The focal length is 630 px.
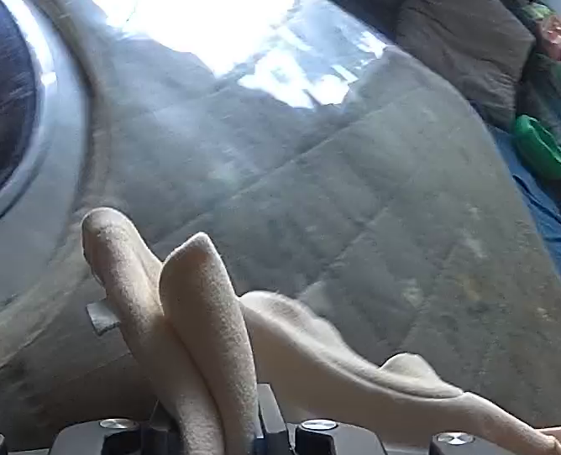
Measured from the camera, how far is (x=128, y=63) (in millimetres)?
301

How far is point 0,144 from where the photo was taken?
0.715ft

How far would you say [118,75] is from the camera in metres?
0.290

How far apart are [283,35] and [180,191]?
0.235 metres

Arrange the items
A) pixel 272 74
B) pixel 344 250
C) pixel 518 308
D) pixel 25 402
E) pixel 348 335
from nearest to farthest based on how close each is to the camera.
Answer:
pixel 25 402
pixel 348 335
pixel 344 250
pixel 272 74
pixel 518 308

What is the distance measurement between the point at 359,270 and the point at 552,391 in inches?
7.92

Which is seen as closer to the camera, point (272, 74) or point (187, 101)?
point (187, 101)

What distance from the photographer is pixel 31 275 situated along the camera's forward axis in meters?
0.193

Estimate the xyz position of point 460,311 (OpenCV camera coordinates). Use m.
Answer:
(0.114, 0.052, 0.381)

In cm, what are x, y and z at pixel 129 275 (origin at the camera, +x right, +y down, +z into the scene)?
(-3.7, 1.2, 15.0)

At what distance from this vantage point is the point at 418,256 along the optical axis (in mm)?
384

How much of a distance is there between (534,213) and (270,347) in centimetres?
180.8

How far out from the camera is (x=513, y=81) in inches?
88.54

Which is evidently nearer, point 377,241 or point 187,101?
point 187,101

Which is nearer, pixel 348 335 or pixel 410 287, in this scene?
pixel 348 335

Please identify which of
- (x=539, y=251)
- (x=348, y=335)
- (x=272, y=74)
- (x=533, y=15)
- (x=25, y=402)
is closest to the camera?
(x=25, y=402)

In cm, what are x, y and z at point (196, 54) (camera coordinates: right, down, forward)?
(-4.7, -10.1, 35.3)

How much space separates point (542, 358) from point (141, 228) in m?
0.330

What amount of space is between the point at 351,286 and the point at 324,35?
0.283 meters

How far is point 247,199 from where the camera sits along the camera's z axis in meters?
0.297

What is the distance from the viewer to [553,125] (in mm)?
2264

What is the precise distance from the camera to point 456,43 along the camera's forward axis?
210.9 cm

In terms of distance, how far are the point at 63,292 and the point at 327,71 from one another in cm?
33.0
